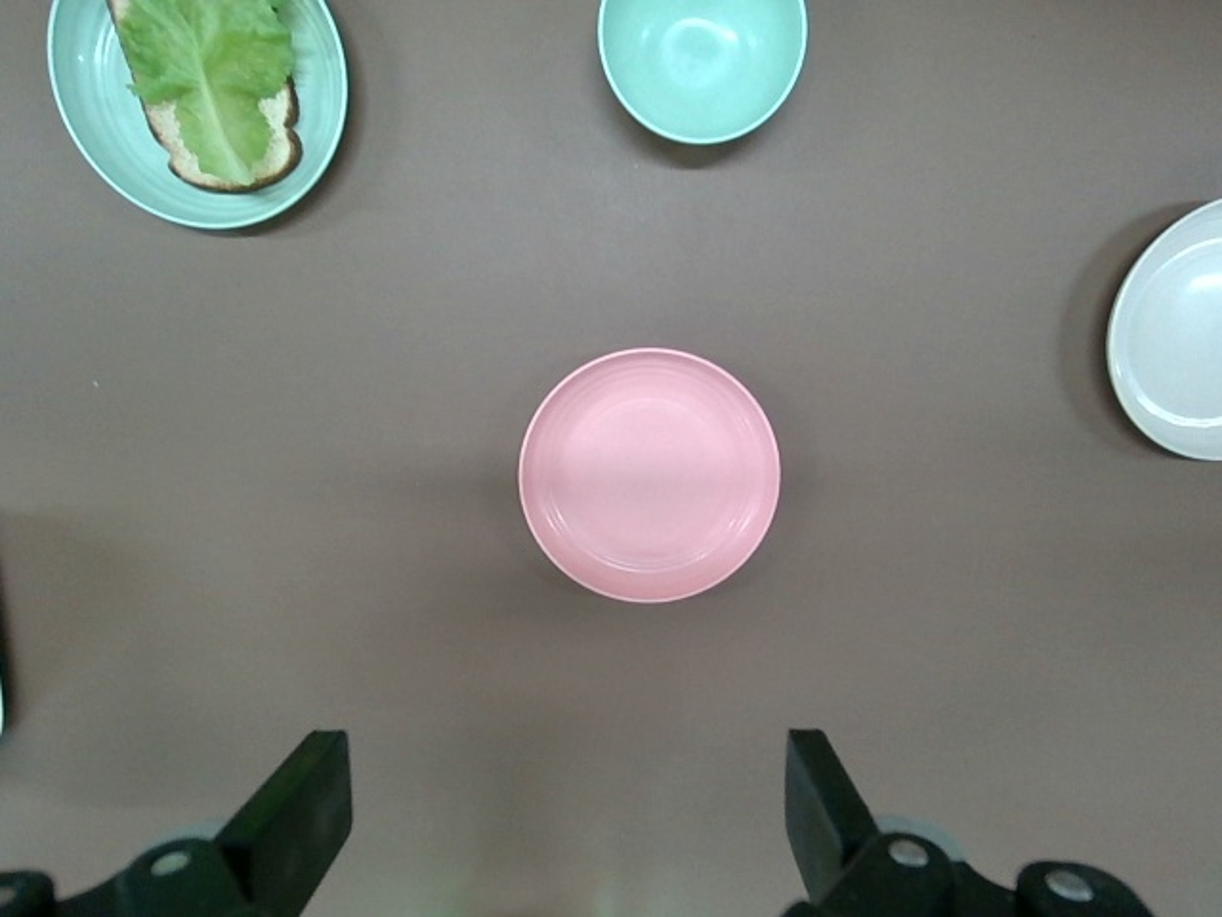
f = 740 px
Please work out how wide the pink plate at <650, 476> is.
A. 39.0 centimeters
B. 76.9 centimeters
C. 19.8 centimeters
C. 19.8 centimeters
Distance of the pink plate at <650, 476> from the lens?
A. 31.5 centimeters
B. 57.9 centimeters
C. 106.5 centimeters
B. 57.9 centimeters
